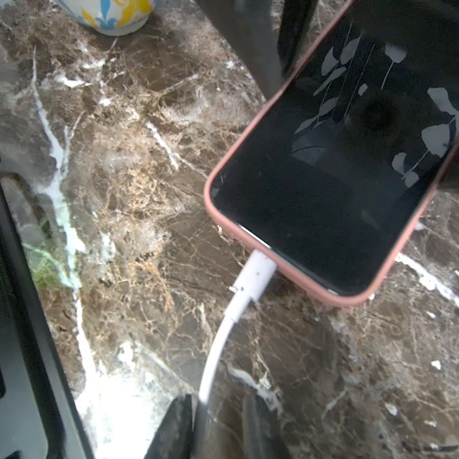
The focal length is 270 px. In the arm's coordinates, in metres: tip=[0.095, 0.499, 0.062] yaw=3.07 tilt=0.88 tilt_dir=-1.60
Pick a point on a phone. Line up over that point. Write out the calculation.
Phone: pixel (322, 186)
Spot straight below the gripper: (219, 397)
Offset right in the picture ≈ 0.040 m
Offset up in the picture ≈ 0.069 m
Picture right, in the arm's axes = (cos(yaw), sin(yaw)) = (cos(3.07), sin(3.07)) = (-0.997, 0.072)
Picture up, in the arm's axes = (-sin(yaw), cos(yaw)) = (-0.072, -0.997)
Move = offset right × picture right + offset up × picture up = 0.040 × (-0.997, 0.072) + 0.069 × (-0.072, -0.997) = (-0.045, -0.066) m
Goal = tip + move = (0.095, 0.499) + (-0.045, -0.066) = (0.050, 0.433) m
Distance to move = √((-0.045)² + (-0.066)²) = 0.080 m
Lined up already (within 0.02 m)? 0.080 ≥ 0.02, so no
